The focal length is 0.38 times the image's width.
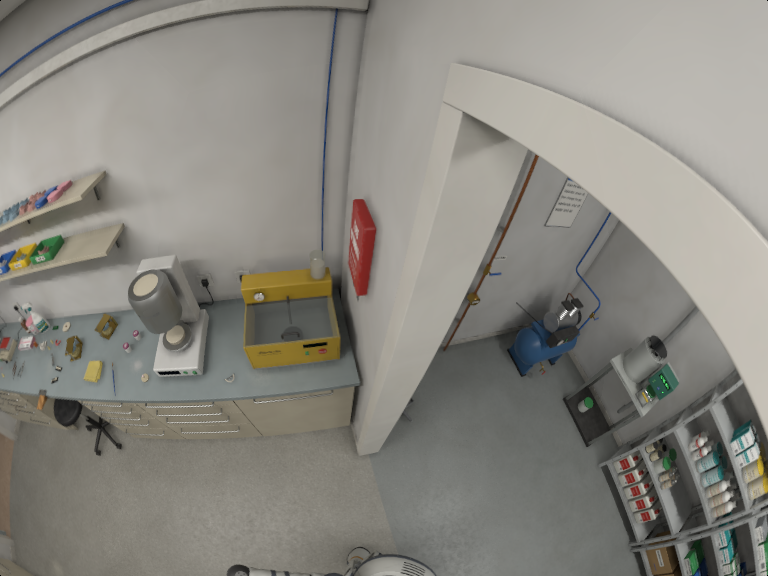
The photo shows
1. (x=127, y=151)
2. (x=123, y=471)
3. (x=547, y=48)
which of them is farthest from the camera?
(x=123, y=471)

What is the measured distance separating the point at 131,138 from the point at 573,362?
3.852m

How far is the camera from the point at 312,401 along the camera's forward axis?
1397 mm

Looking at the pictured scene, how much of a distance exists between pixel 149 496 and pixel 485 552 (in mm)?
2435

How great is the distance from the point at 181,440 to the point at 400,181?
90.43 inches

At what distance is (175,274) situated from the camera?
1027 mm

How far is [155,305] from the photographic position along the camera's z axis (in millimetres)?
880

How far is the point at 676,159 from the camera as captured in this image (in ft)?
0.341

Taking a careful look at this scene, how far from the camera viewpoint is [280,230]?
127.7cm

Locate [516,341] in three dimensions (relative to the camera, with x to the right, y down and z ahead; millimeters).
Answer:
(1180, 476, 2360)

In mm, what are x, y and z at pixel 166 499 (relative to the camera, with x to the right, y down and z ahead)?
(-1542, 1500, 1234)

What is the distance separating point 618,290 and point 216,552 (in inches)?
149.70

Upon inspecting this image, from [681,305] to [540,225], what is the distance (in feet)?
4.743

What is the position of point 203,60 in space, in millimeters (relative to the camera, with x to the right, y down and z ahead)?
(-627, -791, 641)

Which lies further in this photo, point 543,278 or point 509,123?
point 543,278

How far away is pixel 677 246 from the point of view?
0.117 metres

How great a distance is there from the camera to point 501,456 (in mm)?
1879

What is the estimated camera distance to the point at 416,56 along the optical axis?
0.442 meters

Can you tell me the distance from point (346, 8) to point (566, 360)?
3347mm

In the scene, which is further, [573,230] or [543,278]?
[543,278]

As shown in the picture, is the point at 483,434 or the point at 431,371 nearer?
the point at 483,434

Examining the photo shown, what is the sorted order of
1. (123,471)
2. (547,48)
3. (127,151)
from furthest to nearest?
1. (123,471)
2. (127,151)
3. (547,48)

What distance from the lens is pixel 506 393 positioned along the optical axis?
2.291 meters
